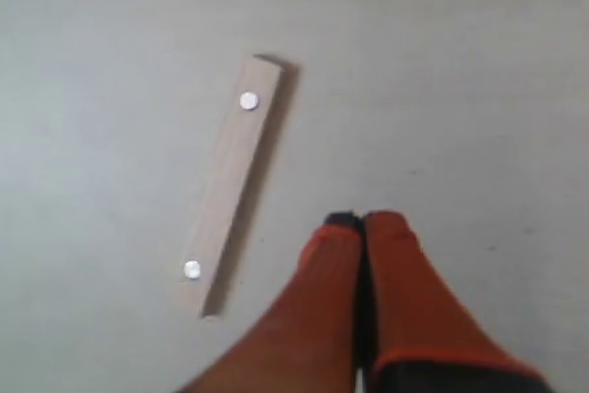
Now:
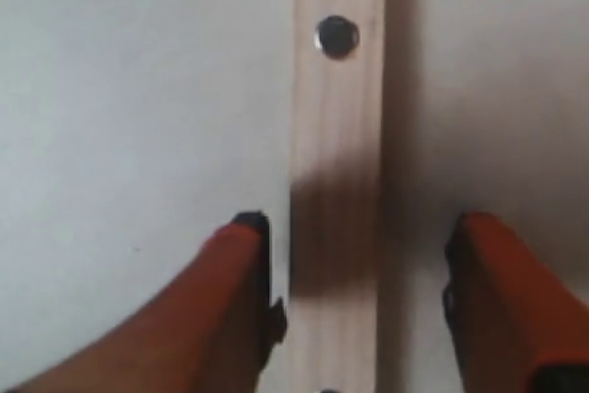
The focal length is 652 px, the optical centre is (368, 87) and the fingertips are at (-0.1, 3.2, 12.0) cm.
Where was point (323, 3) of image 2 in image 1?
[249, 86]
